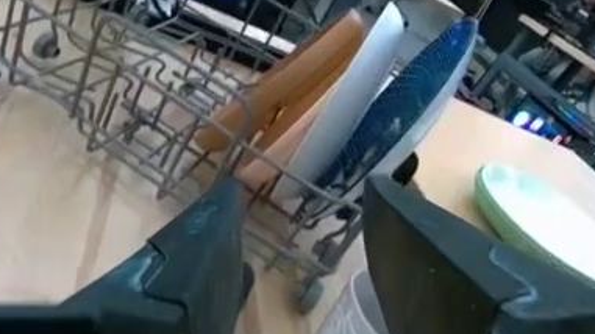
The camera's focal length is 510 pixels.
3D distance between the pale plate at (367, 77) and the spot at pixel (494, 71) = 369.1 cm
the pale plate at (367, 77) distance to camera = 35.5 cm
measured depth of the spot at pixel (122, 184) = 40.7 cm
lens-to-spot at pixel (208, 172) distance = 46.9 cm
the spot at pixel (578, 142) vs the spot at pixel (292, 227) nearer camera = The spot at pixel (292, 227)
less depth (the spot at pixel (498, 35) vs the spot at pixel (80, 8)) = The spot at pixel (80, 8)
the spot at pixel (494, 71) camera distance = 372.7 cm
